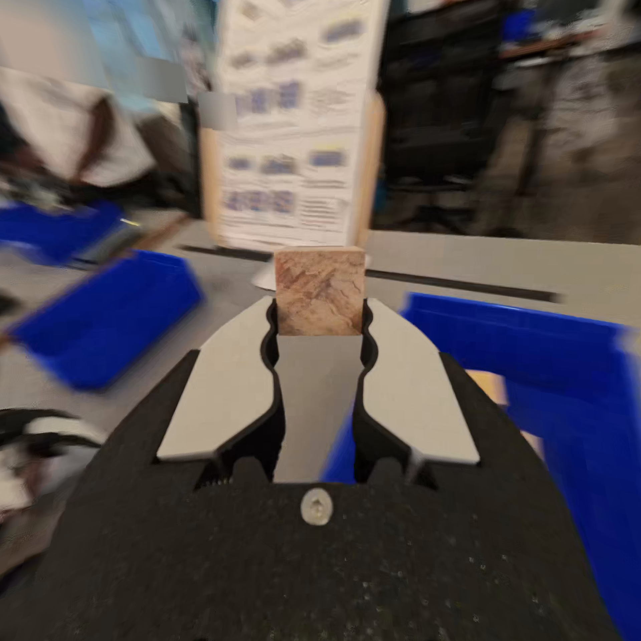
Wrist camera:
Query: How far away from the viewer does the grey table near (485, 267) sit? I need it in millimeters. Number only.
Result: 508
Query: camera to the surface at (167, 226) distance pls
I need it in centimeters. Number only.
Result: 96.3
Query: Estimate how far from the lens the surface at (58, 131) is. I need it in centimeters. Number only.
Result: 102.5
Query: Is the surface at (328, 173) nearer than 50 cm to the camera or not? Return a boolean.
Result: true
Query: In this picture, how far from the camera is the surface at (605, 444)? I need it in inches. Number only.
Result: 9.3
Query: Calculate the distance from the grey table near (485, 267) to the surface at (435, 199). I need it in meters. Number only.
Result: 1.363
